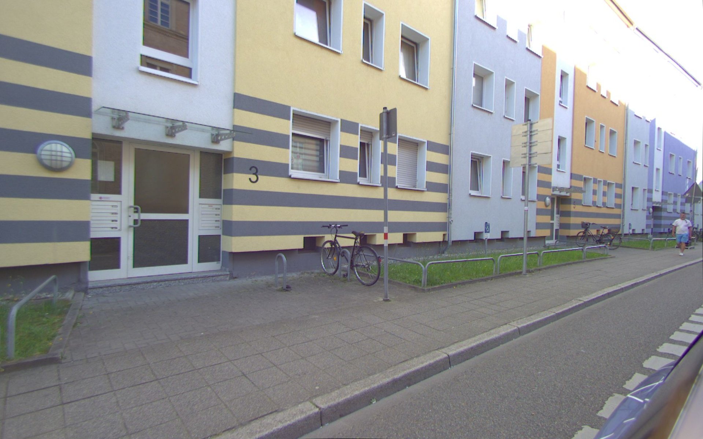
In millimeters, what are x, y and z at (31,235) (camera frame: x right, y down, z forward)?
(-4086, 246, 4707)

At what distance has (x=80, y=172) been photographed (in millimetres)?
5061

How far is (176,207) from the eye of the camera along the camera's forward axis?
6256mm

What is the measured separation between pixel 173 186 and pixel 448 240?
7.80m

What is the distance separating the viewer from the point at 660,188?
80.4ft

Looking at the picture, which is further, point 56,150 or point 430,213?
point 430,213

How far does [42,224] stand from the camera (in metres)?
4.79

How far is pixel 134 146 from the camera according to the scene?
5873 mm

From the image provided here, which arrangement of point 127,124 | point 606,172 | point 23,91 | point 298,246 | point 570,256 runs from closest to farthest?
point 23,91
point 127,124
point 298,246
point 570,256
point 606,172

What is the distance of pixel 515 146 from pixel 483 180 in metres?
3.80

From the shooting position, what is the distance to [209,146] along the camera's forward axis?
6313 mm

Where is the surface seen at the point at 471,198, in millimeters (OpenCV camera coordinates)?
(3975, -511, 11645)

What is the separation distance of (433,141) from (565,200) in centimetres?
1010

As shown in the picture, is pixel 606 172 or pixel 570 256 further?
pixel 606 172

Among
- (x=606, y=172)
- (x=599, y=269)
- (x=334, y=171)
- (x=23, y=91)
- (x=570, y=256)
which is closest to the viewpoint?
(x=23, y=91)

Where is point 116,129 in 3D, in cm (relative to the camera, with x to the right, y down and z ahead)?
(-341, -123, 538)

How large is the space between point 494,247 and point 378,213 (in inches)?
237

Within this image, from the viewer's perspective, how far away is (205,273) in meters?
6.44

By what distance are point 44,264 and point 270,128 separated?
4.01 meters

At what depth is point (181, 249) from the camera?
6341mm

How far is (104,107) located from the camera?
5.26m

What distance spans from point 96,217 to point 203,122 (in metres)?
2.19

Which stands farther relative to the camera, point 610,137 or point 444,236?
point 610,137
